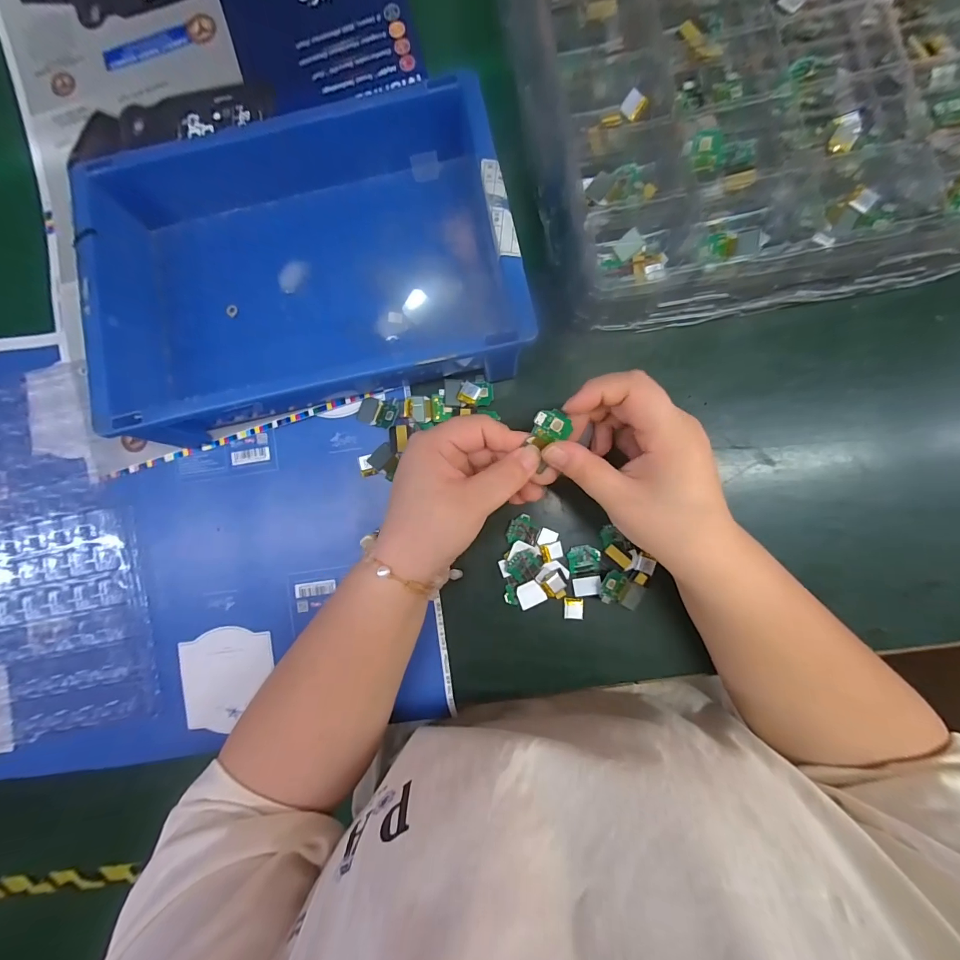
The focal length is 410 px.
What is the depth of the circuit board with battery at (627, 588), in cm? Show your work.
Edges: (602, 581), (644, 593)
Physical size: about 3.4 cm
Size in the image = sqrt((644 - 602)^2 + (593 - 581)^2) = 44 px
Depth = focal length * physical size / size in the image = 410 * 3.4 / 44 = 31.7 cm
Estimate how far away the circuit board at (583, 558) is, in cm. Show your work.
Edges: (566, 558), (601, 558)
Physical size: about 2.8 cm
Size in the image = 601 - 566 = 35 px
Depth = focal length * physical size / size in the image = 410 * 2.8 / 35 = 32.8 cm
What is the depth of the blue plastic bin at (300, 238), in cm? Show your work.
Edges: (85, 367), (520, 265)
Physical size: about 34.5 cm
Size in the image = sqrt((520 - 85)^2 + (367 - 265)^2) = 447 px
Depth = focal length * physical size / size in the image = 410 * 34.5 / 447 = 31.6 cm
